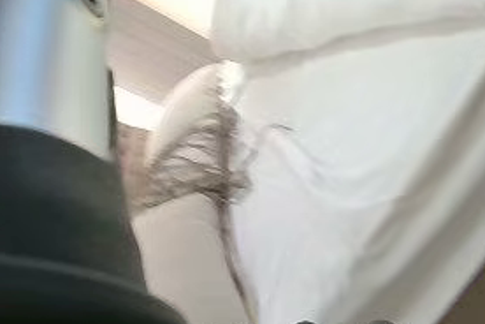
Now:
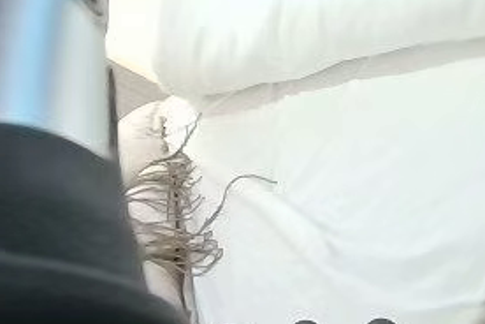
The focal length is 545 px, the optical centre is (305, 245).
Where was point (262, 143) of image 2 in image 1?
[287, 99]
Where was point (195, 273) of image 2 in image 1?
[232, 202]
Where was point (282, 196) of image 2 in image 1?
[295, 140]
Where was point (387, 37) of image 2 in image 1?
[360, 20]
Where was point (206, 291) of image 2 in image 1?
[239, 216]
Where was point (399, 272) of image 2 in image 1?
[352, 190]
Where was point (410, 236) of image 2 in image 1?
[361, 166]
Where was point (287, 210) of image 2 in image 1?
[296, 151]
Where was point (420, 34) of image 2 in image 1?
[379, 18]
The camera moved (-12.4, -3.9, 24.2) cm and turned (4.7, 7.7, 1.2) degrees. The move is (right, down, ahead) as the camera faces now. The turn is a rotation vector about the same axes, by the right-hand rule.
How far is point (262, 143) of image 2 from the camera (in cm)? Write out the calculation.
Match in image 1: (287, 99)
Lens distortion: small
Without the rotation = (287, 99) rotated by (-4.7, -7.7, -1.2) degrees = (211, 146)
Disparity in x = 211 − 262 = -51 px
Pixels from centre = 211 − 305 = -94 px
Depth = (focal length × move right − pixels from centre × move ahead) ÷ disparity = (545 × (-12.4) − (-94) × 24.2) ÷ (-51) = (-6758 − (-2274.8)) ÷ (-51) = -4483.2 ÷ (-51) = 87.9 cm
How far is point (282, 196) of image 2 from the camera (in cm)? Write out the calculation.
Match in image 1: (295, 140)
Lens distortion: small
Without the rotation = (295, 140) rotated by (-4.7, -7.7, -1.2) degrees = (220, 186)
Disparity in x = 220 − 282 = -62 px
Pixels from centre = 220 − 305 = -85 px
Depth = (focal length × move right − pixels from centre × move ahead) ÷ disparity = (545 × (-12.4) − (-85) × 24.2) ÷ (-62) = (-6758 − (-2057)) ÷ (-62) = -4701 ÷ (-62) = 75.8 cm
